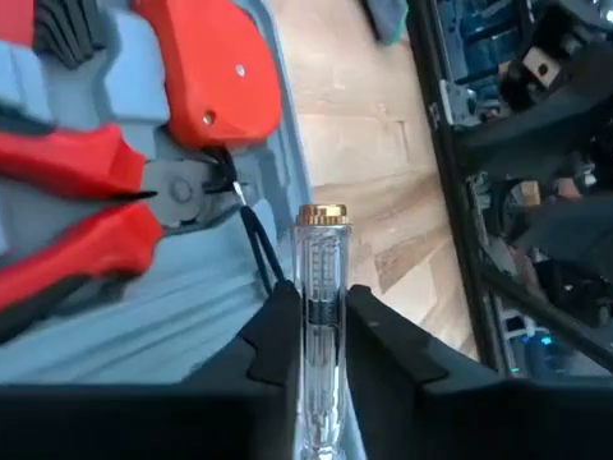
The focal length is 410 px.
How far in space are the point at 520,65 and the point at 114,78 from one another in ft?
0.68

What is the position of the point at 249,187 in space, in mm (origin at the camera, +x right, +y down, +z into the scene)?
(-24, -18, 173)

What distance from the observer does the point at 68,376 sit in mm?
95

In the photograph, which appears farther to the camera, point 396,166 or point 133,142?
point 396,166

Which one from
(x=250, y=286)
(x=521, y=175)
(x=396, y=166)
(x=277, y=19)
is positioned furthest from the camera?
(x=396, y=166)

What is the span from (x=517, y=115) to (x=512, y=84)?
0.213 ft

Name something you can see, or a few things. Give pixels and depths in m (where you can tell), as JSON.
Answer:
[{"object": "wooden worktop", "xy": [367, 141], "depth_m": 0.329}, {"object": "tool case", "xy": [130, 307], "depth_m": 0.115}, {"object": "pliers", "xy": [118, 240], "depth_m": 0.113}, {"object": "red tape measure", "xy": [215, 70], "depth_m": 0.152}, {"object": "clear-handled screwdriver", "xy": [321, 276]}]

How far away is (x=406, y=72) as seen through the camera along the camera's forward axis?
451 mm

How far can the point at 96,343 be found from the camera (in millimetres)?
103

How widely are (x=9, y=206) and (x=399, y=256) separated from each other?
0.29 meters

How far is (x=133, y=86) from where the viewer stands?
0.13 m

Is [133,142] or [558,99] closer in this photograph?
[133,142]

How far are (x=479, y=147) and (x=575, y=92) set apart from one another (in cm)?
5.6

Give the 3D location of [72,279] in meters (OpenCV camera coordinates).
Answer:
(-0.059, 0.012, 0.101)

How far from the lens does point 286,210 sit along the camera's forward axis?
0.19 meters

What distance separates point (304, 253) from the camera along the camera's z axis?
0.10 metres

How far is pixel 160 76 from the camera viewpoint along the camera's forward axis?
138mm

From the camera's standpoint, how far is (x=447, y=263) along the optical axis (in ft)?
1.52
